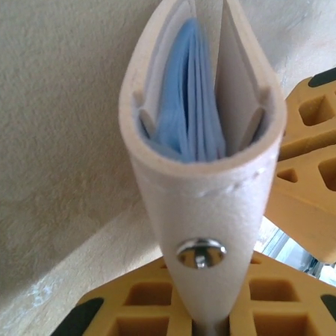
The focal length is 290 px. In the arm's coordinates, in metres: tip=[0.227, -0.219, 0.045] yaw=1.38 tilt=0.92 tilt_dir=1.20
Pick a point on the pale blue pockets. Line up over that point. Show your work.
Pale blue pockets: pixel (188, 103)
Going straight down, the gripper lands at: (140, 214)
Offset right in the picture ≈ -0.003 m
Offset up in the picture ≈ 0.054 m
Picture right, in the arm's axes = (cos(yaw), sin(yaw)) = (cos(1.38), sin(1.38)) = (0.190, 0.982)
Picture up, in the arm's axes = (-sin(yaw), cos(yaw)) = (-0.982, 0.190)
Move = offset right × picture right + offset up × picture up = -0.003 × (0.190, 0.982) + 0.054 × (-0.982, 0.190) = (-0.054, 0.007) m
Target = tip + move = (0.227, -0.219) + (-0.054, 0.007) = (0.173, -0.212) m
Distance to move = √((-0.054)² + 0.007²) = 0.054 m
Lined up before moving (within 0.02 m)? 0.054 ≥ 0.02, so no
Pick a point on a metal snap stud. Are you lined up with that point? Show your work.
Metal snap stud: pixel (201, 252)
Going straight down, the gripper lands at: (140, 214)
Offset right in the picture ≈ -0.025 m, ignoring height (the point only appears right of the landing spot because of the viewpoint)
Offset up in the picture ≈ 0.043 m, ignoring height (the point only appears below the landing spot because of the viewpoint)
Picture right, in the arm's axes = (cos(yaw), sin(yaw)) = (cos(1.38), sin(1.38)) = (0.190, 0.982)
Picture up, in the arm's axes = (-sin(yaw), cos(yaw)) = (-0.982, 0.190)
Move = offset right × picture right + offset up × picture up = -0.025 × (0.190, 0.982) + 0.043 × (-0.982, 0.190) = (-0.047, -0.016) m
Target = tip + move = (0.227, -0.219) + (-0.047, -0.016) = (0.180, -0.235) m
Distance to move = √((-0.047)² + (-0.016)²) = 0.050 m
Lined up (within 0.02 m)? 0.050 ≥ 0.02, so no
